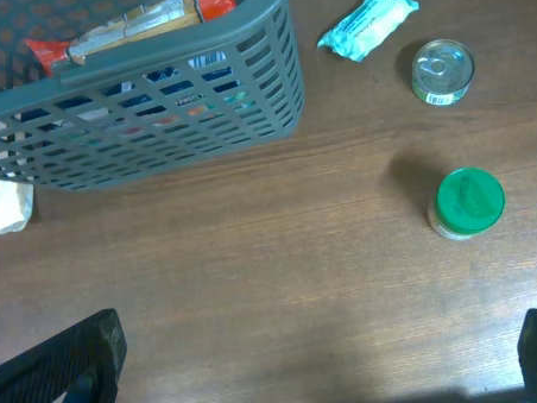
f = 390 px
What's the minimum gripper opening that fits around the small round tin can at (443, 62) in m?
0.072
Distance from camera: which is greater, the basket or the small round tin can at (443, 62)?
small round tin can
